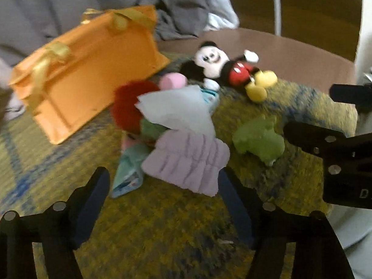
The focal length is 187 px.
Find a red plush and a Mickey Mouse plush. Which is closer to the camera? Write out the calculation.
Red plush: at (129, 102), depth ≈ 21.9 cm
Mickey Mouse plush: at (226, 66), depth ≈ 28.1 cm
Depths: 21.9 < 28.1
Answer: red plush
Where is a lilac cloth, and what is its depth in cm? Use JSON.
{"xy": [190, 160], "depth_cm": 16.6}
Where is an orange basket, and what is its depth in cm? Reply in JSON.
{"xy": [93, 75], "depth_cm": 29.6}
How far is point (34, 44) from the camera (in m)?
0.38
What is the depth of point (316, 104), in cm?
21.7
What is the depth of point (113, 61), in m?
0.31
